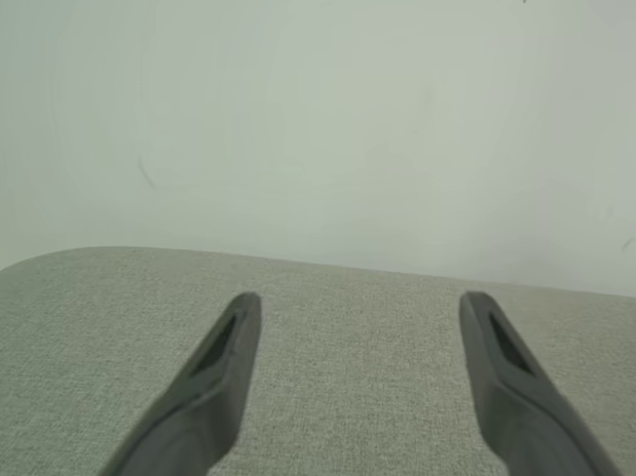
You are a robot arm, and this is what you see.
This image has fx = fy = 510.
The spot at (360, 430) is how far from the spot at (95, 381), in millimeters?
~145 mm.
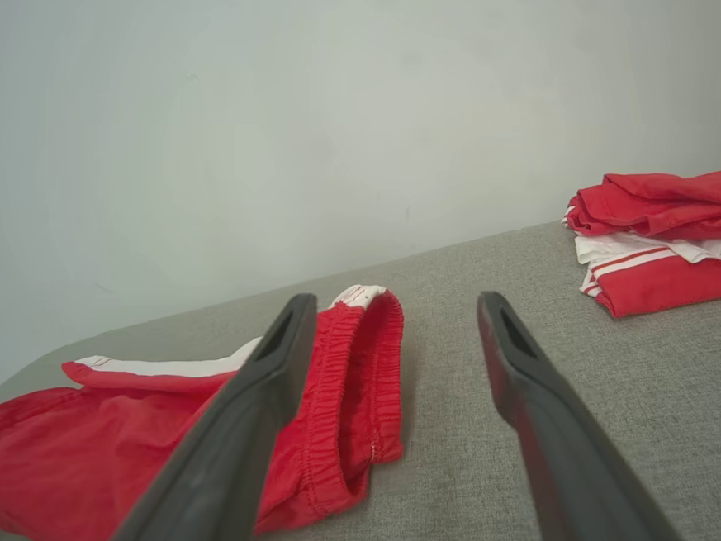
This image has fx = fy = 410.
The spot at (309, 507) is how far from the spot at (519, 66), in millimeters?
~487 mm.
